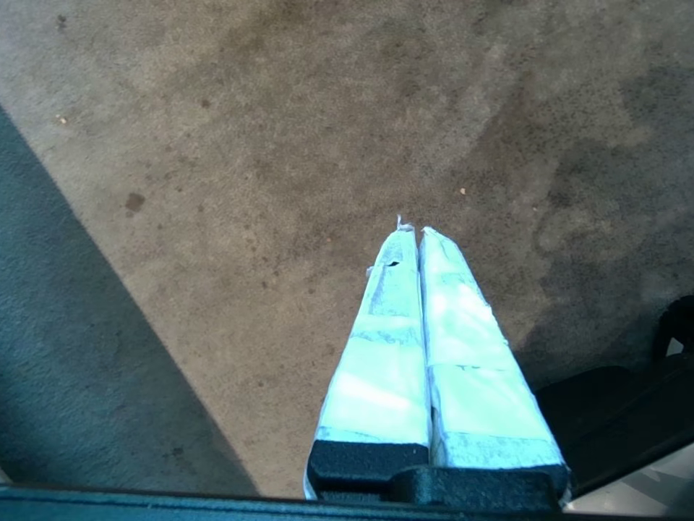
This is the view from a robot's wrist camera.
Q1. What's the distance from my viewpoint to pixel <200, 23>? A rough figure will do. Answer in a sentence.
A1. From the viewpoint of this photo, pixel <200, 23> is 19 in away.

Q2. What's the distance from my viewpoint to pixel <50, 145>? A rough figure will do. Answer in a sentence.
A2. From the viewpoint of this photo, pixel <50, 145> is 21 in away.

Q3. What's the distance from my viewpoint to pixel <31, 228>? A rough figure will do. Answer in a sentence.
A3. From the viewpoint of this photo, pixel <31, 228> is 22 in away.

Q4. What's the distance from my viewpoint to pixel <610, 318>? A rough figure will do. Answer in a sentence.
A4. From the viewpoint of this photo, pixel <610, 318> is 21 in away.

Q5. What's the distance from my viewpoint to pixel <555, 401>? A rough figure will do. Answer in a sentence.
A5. From the viewpoint of this photo, pixel <555, 401> is 20 in away.

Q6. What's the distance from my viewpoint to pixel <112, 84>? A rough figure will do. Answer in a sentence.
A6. From the viewpoint of this photo, pixel <112, 84> is 20 in away.

